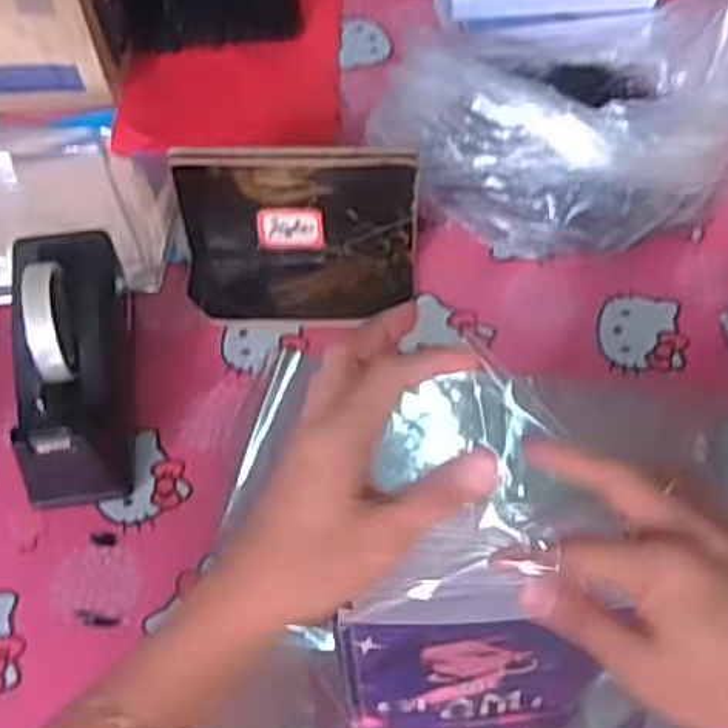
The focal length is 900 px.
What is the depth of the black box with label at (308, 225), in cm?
74.1
